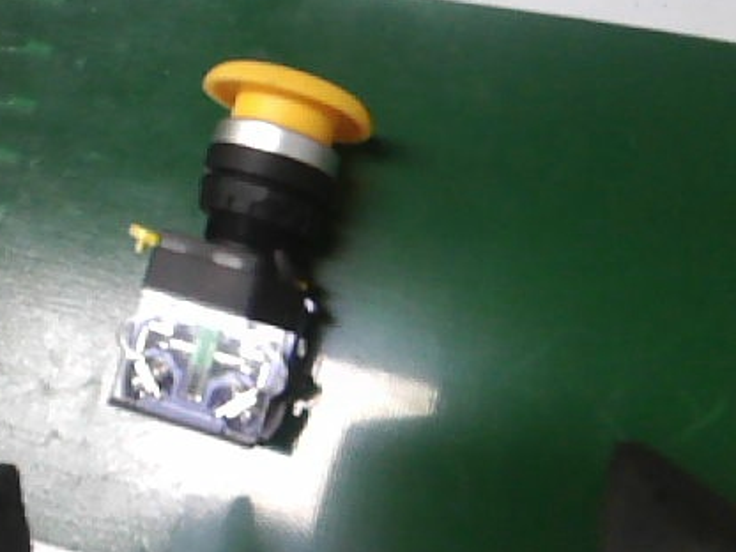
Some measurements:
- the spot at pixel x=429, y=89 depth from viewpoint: 21.5 cm
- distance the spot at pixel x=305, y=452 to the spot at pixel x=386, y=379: 2.5 cm
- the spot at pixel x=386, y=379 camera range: 20.2 cm
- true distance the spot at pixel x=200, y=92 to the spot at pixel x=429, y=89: 5.7 cm
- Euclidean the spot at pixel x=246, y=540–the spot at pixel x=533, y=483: 6.5 cm
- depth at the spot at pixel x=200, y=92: 21.8 cm
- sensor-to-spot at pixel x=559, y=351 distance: 20.1 cm
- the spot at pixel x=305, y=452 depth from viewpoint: 20.0 cm
